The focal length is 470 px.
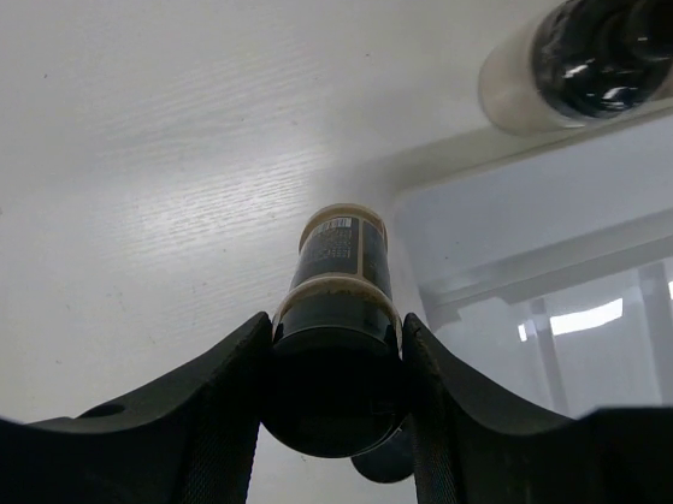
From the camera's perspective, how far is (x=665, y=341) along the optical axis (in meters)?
0.335

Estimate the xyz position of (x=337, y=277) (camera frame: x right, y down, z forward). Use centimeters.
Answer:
(0.0, 0.8, 14.4)

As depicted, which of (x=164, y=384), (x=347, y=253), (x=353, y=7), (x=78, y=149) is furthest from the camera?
(x=78, y=149)

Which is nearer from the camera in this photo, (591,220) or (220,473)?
(220,473)

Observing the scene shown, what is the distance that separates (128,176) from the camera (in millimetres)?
326

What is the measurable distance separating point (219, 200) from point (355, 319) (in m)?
0.225

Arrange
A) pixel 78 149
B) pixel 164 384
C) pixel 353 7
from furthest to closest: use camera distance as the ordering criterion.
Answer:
1. pixel 78 149
2. pixel 353 7
3. pixel 164 384

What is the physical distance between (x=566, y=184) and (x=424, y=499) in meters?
0.276

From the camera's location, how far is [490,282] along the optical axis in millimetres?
331

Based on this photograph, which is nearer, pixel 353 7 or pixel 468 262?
pixel 353 7

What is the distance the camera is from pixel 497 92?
28.1 centimetres

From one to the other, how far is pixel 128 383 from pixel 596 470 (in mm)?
375

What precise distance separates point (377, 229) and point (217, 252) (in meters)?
0.169

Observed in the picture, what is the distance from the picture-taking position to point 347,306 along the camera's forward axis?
0.131m

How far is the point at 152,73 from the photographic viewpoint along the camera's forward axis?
313 mm

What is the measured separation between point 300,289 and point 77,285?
0.865 ft

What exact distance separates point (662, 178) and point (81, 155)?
39.6 centimetres

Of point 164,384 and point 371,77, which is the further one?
point 371,77

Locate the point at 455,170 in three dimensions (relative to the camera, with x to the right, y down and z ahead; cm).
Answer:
(8.1, -5.5, 31.9)

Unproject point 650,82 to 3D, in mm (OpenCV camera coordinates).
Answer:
(137, -74, 201)

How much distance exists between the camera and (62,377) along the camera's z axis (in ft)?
1.166

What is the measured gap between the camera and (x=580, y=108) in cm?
21.2

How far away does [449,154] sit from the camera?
0.318 metres
